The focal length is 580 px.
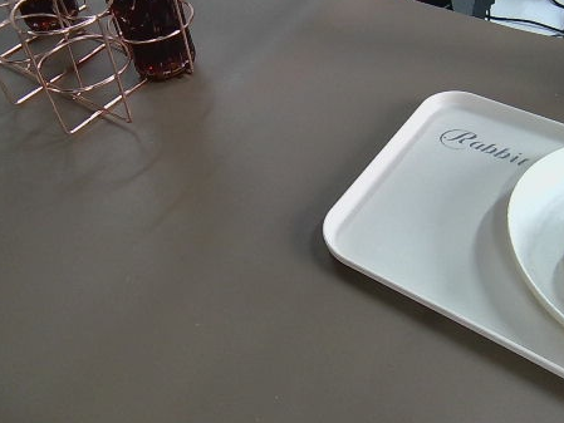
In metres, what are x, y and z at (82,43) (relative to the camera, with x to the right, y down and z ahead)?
(-0.228, -0.192, 0.657)

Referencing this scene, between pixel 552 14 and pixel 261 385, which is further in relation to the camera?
pixel 552 14

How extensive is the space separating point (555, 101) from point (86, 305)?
44.2cm

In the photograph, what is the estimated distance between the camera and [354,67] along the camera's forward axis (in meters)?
0.590

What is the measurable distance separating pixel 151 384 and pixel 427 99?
338mm

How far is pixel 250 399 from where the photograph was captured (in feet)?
1.212

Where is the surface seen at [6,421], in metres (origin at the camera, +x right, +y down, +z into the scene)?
(-0.176, 0.134, 0.371)

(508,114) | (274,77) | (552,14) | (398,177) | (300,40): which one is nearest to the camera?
(398,177)

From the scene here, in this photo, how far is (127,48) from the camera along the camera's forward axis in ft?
1.886

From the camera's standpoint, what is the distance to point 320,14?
65.8 centimetres

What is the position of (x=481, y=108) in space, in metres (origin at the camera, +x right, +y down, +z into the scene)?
(0.180, -0.093, 0.524)

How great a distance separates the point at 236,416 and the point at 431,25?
46.2 centimetres

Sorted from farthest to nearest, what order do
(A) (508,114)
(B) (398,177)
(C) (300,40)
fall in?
1. (C) (300,40)
2. (A) (508,114)
3. (B) (398,177)

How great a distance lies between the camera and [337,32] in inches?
24.91

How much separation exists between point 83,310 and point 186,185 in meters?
0.137

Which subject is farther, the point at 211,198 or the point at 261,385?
the point at 211,198

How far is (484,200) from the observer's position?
18.10 inches

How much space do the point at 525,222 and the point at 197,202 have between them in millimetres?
256

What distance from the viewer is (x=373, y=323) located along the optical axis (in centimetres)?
39.8

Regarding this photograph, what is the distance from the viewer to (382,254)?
0.433 m

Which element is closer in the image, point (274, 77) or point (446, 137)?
point (446, 137)

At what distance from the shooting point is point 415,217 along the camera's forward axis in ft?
1.487

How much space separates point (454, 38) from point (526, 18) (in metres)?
0.270
